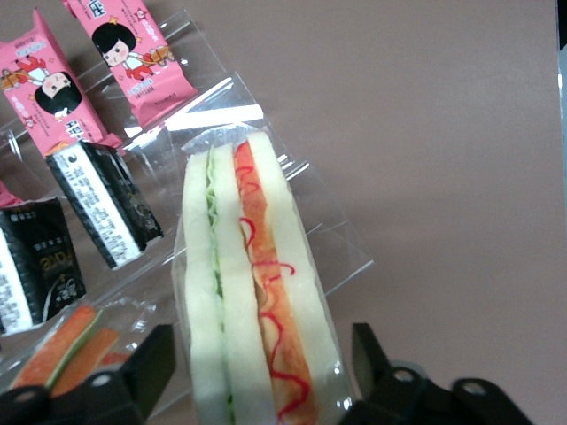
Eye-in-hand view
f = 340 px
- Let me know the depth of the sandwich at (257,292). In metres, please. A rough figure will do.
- 0.13m
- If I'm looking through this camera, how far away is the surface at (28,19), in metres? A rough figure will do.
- 0.31m
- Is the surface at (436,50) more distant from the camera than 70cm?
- no
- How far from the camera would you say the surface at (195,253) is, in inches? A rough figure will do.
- 6in
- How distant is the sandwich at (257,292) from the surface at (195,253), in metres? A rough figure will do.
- 0.03m
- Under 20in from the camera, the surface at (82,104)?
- yes
